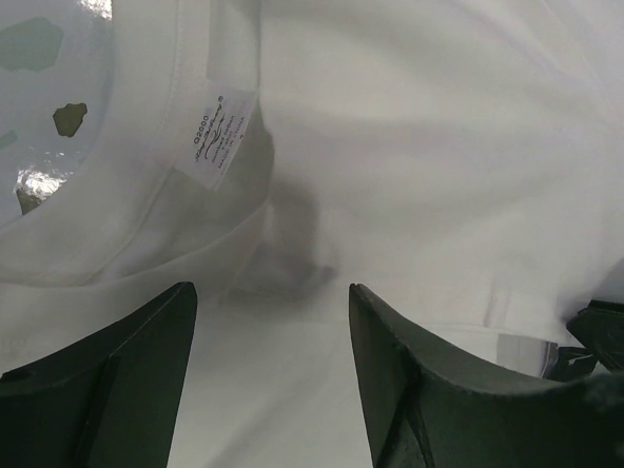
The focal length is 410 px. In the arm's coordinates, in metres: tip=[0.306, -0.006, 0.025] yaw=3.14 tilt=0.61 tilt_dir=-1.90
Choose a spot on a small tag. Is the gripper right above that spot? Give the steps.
Small tag: pixel (213, 141)
Spot straight below the gripper: (262, 273)
Offset right in the image ≈ -0.017 m
Offset up in the image ≈ 0.052 m
Image right, in the arm's axes = (cos(yaw), sin(yaw)) = (cos(3.14), sin(3.14)) = (-1.000, 0.002)
Image up, in the arm's axes = (-sin(yaw), cos(yaw)) = (-0.002, -1.000)
Move = offset right × image right + offset up × image up = -0.017 × (-1.000, 0.002) + 0.052 × (-0.002, -1.000) = (0.017, -0.052) m
New position = tip + move = (0.306, -0.006) + (0.017, -0.052) = (0.323, -0.058) m
Length of the move = √(0.017² + (-0.052)²) = 0.055 m
Lined up (within 0.02 m)? 0.055 ≥ 0.02, so no
